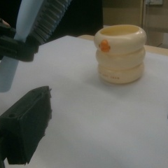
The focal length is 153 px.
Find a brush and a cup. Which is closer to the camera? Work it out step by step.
Brush: pixel (26, 33), depth ~ 17.9 cm
Cup: pixel (120, 54), depth ~ 28.3 cm
Depths: 17.9 < 28.3
Closer to the camera: brush
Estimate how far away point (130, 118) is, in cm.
24.1
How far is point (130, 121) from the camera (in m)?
0.236
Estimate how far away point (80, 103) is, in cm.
28.4
